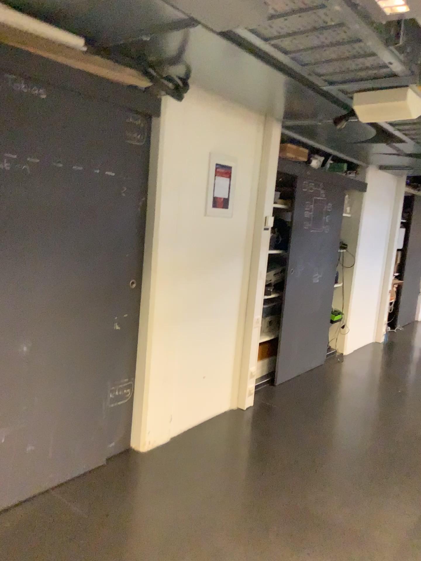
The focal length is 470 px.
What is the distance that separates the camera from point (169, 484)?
8.46ft

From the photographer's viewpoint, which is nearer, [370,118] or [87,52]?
[87,52]

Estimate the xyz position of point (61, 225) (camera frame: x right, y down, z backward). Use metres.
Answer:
(-0.73, -0.26, -2.27)

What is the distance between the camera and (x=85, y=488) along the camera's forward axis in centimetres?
248

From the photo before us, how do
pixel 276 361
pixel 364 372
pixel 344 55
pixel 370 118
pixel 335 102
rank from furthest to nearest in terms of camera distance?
pixel 364 372 → pixel 276 361 → pixel 335 102 → pixel 370 118 → pixel 344 55

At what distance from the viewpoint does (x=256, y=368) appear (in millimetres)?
4172

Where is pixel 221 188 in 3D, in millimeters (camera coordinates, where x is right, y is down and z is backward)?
(69, -617, -3182)

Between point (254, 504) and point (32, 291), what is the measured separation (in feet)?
5.18

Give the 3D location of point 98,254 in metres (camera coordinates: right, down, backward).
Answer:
(-0.60, -0.13, -2.48)

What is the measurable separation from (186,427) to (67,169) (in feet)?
6.33

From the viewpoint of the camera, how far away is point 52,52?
6.37ft

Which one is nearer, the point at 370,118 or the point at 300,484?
the point at 370,118

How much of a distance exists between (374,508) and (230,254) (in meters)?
1.82

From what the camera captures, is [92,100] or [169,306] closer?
[92,100]

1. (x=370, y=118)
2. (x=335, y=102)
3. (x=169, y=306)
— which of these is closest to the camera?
(x=370, y=118)

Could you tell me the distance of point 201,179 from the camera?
3.00 meters

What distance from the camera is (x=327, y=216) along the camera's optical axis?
175 inches

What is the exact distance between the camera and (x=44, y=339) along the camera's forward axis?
7.50 ft

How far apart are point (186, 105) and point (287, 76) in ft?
2.72

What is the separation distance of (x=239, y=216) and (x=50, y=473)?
2.04 metres

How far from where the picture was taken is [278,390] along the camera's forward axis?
13.7ft

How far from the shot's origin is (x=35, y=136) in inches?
82.6

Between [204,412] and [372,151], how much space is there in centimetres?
262
